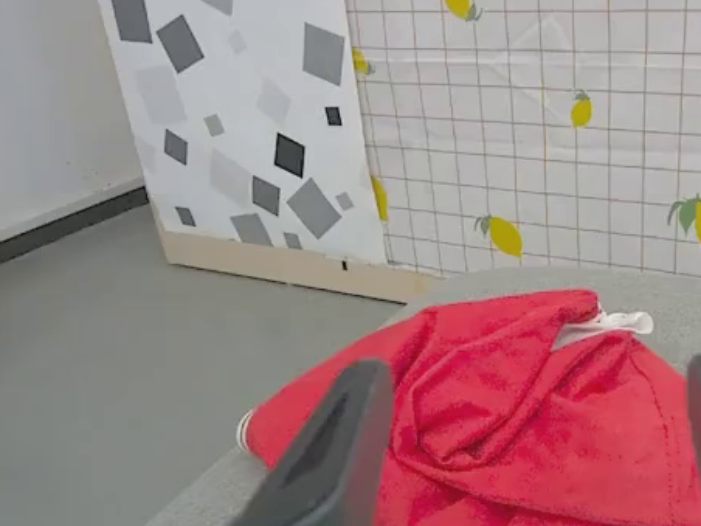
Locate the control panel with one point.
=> I can't find the control panel in this picture.
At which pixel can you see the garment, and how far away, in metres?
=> (x=515, y=441), 0.325 m
